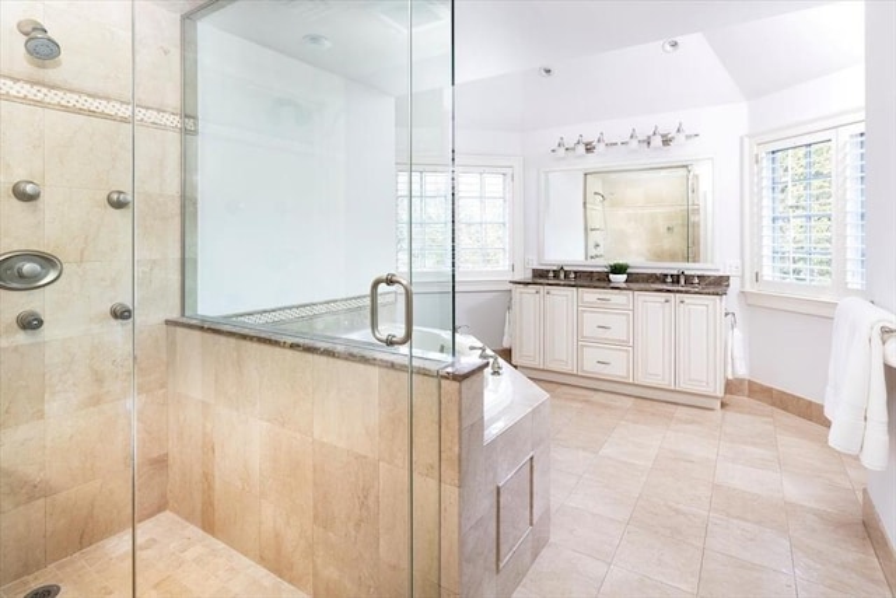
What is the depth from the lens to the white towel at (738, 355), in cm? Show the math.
Opposite edges: (736, 326), (740, 377)
Actual span across the line of sight ≈ 37.0 cm
Span in pixels = √((740 - 736)² + (377 - 326)²) = 51 px
Focal length ≈ 480 px
Distance from the camera = focal length · actual span / span in pixels = 480 · 37.0 / 51 = 348.2 cm
